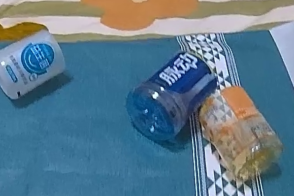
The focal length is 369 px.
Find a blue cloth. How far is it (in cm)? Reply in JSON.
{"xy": [73, 179], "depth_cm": 37.1}
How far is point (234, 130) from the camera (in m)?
0.330
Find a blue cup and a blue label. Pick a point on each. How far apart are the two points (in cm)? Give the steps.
Blue cup: at (170, 97), depth ~ 35.2 cm
Blue label: at (30, 65), depth ~ 41.1 cm
Offset in the image plane ~ 15.2 cm
Depth offset = 41.1 - 35.2 = 5.9 cm
Distance = sqrt(offset in the image plane**2 + depth offset**2) = sqrt(15.2**2 + 5.9**2) = 16.3 cm
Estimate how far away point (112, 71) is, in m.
0.465
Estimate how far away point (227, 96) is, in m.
0.349
